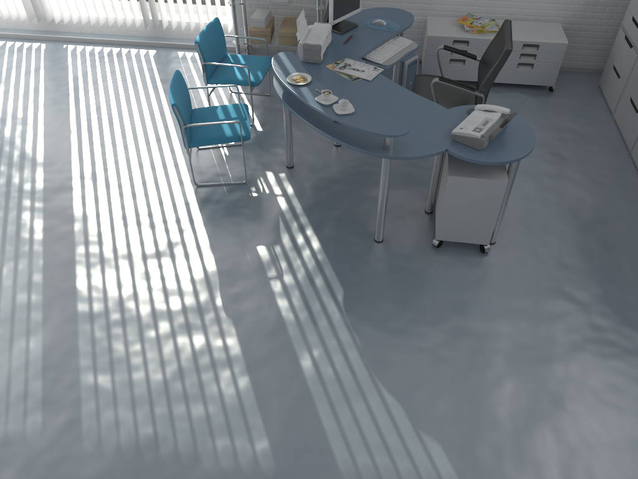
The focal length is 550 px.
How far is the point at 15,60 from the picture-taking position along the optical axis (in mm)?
5678

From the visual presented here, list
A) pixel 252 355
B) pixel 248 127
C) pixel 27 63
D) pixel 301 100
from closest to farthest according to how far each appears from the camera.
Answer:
pixel 252 355 < pixel 301 100 < pixel 248 127 < pixel 27 63

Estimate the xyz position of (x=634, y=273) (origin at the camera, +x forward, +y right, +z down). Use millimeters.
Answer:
(3557, 2032, 219)

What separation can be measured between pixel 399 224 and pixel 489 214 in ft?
2.16

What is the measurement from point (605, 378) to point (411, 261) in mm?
1295

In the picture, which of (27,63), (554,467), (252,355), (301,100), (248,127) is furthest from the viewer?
(27,63)

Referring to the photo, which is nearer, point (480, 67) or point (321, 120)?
point (321, 120)

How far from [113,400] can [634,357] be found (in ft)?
9.43

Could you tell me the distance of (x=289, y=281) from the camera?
11.5 ft

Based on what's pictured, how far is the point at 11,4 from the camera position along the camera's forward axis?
5943mm

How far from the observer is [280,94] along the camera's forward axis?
369cm

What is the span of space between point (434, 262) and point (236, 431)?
1.66 m

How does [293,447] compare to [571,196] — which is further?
[571,196]

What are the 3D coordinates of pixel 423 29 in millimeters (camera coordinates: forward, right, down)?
(5428, 1025, -2059)

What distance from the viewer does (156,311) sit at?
132 inches

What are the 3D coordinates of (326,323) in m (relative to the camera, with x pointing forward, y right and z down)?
(3.28, 0.04, 0.50)

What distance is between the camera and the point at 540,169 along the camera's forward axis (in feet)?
14.3

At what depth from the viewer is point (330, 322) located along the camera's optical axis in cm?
328

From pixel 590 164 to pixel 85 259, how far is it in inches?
151

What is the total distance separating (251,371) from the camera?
304 cm

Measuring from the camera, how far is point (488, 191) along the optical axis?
3.35 meters

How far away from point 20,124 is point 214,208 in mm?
2155

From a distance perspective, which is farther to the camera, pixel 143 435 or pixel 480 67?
pixel 480 67
